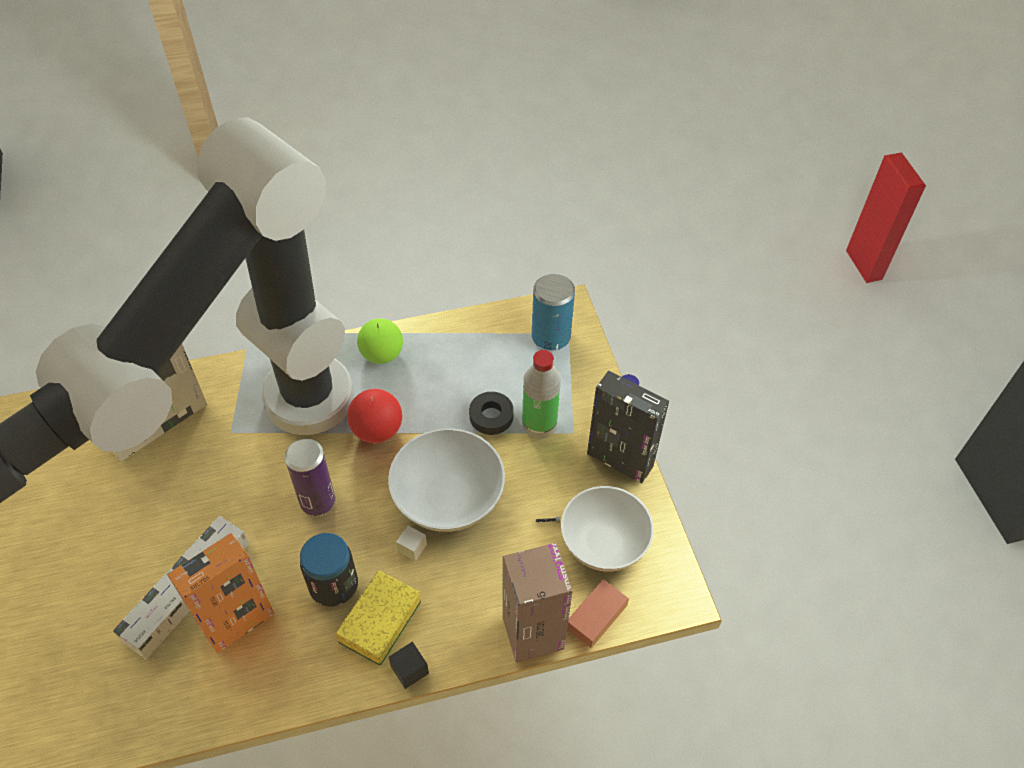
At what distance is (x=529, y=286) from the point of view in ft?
8.332

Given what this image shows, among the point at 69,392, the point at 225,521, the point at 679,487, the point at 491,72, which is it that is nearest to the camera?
the point at 69,392

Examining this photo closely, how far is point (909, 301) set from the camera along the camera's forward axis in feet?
8.278

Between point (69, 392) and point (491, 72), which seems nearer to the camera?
point (69, 392)

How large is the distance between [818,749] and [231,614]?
1.167 meters

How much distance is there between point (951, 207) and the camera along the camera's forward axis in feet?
8.944

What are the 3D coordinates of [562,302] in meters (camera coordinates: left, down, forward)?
(-0.079, -0.127, 1.547)

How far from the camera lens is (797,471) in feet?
7.292

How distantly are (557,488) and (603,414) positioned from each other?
0.147 meters

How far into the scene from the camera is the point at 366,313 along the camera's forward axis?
2481 millimetres

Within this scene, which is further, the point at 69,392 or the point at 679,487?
the point at 679,487

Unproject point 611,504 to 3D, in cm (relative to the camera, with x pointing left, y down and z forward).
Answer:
(-14.5, 17.6, 145.0)

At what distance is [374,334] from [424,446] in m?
0.209

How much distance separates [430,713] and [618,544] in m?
0.686

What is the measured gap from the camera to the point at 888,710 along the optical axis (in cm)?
190.9

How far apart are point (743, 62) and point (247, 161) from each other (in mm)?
2313

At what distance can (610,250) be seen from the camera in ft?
8.586

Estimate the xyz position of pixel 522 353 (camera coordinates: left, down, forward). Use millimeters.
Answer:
(-17, -50, 1639)

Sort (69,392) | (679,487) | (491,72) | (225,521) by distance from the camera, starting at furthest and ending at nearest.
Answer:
(491,72), (679,487), (225,521), (69,392)

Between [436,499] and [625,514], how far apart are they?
27.9 cm

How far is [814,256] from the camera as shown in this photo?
261.2 centimetres

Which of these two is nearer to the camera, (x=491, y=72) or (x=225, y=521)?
(x=225, y=521)

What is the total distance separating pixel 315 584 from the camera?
4.314ft
